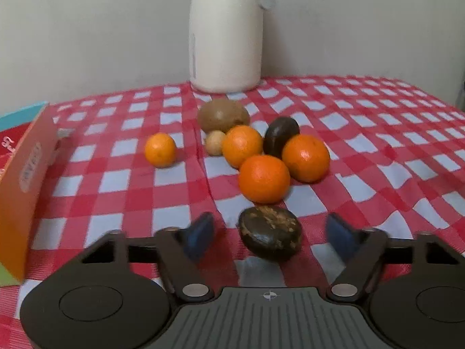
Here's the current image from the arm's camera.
Q1. Estimate the camera's range to the dark fruit.
A: 173 mm
B: 122 mm
A1. B

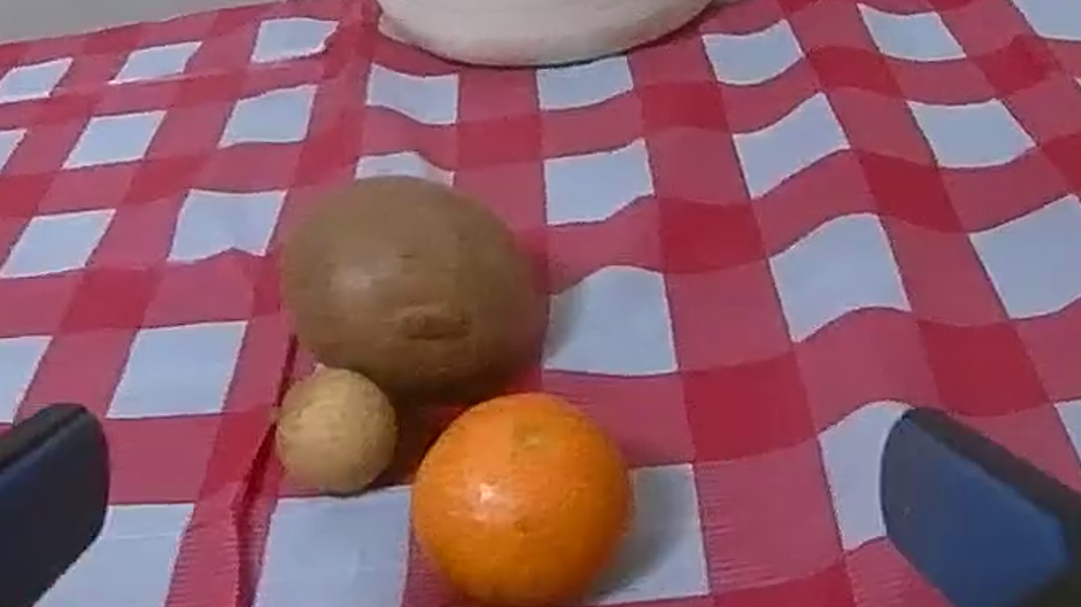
Q2. Estimate the camera's range to the brown kiwi.
A: 235 mm
B: 149 mm
A2. A

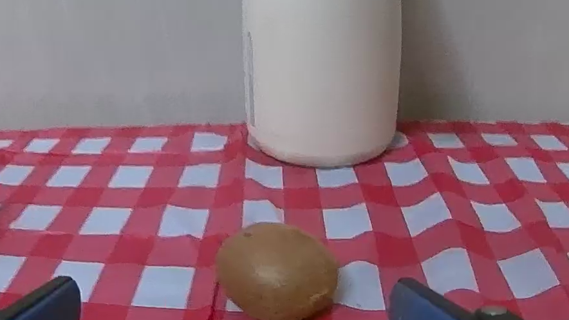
Q3. Estimate the camera's range to the cream flask.
A: 36 mm
B: 73 mm
C: 151 mm
D: 311 mm
A3. D

